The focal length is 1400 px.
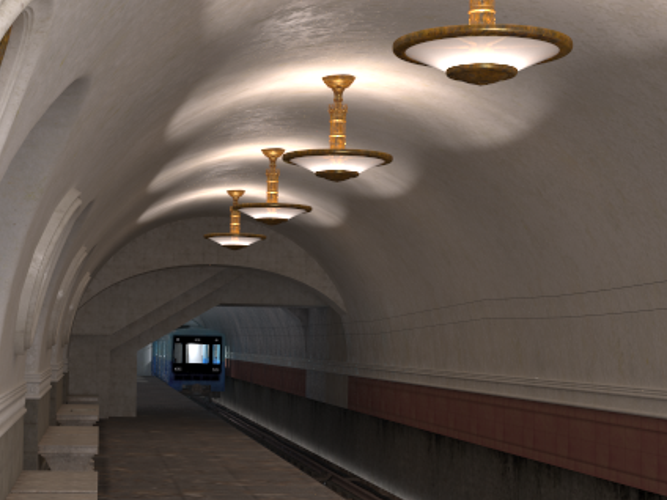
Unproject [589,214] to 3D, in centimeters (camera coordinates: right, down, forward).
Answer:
(235, -33, 1305)

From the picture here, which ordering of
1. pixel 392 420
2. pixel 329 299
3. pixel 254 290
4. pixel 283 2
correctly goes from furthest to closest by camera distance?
pixel 254 290
pixel 329 299
pixel 392 420
pixel 283 2

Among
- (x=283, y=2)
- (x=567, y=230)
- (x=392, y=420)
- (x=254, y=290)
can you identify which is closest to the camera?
(x=283, y=2)

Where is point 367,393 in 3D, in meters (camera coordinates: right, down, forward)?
(0.62, 2.68, 26.04)

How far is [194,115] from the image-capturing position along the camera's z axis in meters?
12.8

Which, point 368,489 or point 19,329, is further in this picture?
point 368,489

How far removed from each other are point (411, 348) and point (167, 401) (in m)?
15.4

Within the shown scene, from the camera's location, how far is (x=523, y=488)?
663 inches

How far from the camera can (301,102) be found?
14.1 metres

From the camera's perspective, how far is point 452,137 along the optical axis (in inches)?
559

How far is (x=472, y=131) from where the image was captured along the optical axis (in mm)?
13605

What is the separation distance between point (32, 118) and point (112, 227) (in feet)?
43.1

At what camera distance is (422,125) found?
46.8 ft

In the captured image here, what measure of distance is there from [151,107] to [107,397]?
1833 cm

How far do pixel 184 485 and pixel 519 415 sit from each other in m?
4.15

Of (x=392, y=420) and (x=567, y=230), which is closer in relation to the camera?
(x=567, y=230)

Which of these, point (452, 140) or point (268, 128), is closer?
point (452, 140)

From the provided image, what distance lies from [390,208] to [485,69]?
11221 millimetres

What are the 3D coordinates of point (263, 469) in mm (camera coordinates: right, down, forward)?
(-878, 2745, 17388)

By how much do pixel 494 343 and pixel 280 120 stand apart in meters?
4.43

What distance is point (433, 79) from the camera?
12395 mm

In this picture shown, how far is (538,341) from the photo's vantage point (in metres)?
15.9

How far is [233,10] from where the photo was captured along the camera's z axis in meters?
8.63
